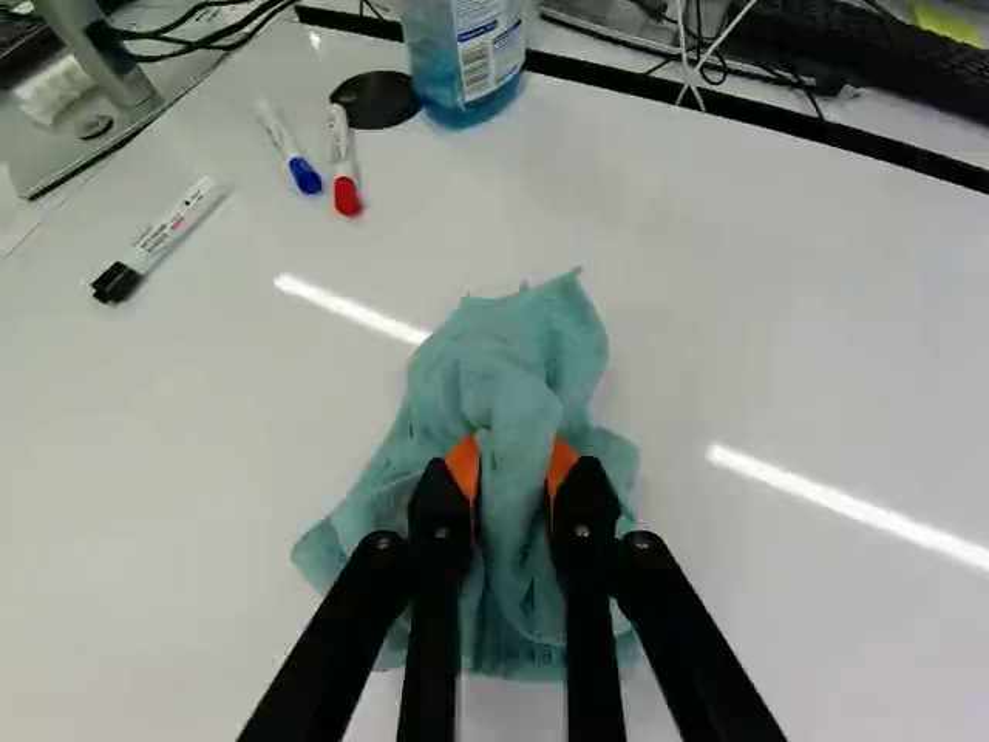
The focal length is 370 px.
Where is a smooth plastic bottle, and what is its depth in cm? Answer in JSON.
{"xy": [465, 42], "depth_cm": 27.1}
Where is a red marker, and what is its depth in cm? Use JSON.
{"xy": [345, 173], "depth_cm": 28.8}
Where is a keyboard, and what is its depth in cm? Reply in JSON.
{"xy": [884, 53], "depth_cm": 32.1}
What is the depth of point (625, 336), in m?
0.24
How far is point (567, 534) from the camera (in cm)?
11.6
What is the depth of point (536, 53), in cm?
36.7
